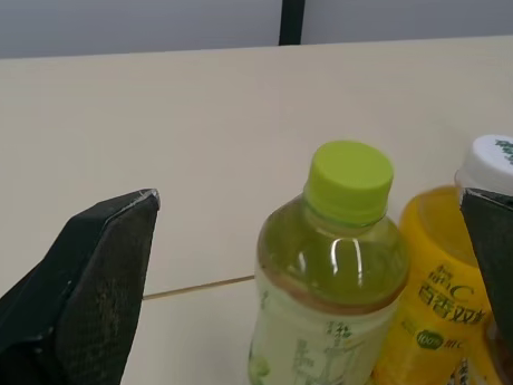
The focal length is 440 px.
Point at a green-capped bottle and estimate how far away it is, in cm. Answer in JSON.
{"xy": [331, 284], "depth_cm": 16.0}
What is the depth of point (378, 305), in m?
0.164
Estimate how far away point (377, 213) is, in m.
0.163
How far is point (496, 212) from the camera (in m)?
0.088
